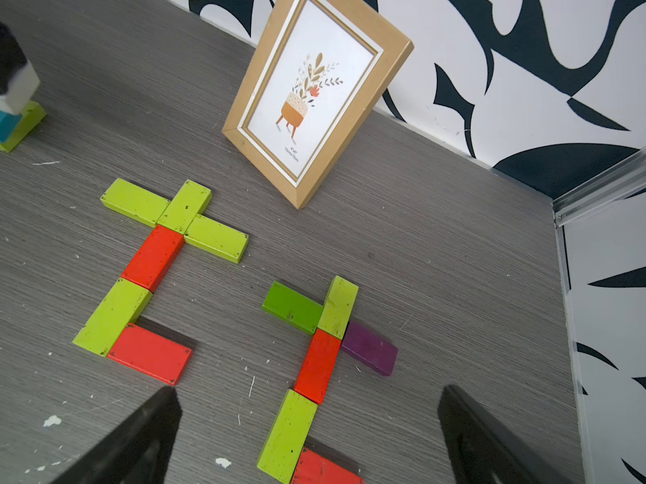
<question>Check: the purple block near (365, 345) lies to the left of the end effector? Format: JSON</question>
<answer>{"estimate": false}</answer>
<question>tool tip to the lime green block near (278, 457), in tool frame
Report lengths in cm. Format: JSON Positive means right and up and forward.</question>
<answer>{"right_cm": -3.1, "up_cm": -16.1, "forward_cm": 6.5}</answer>
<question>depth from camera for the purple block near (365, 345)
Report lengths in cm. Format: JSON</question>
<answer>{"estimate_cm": 28.1}</answer>
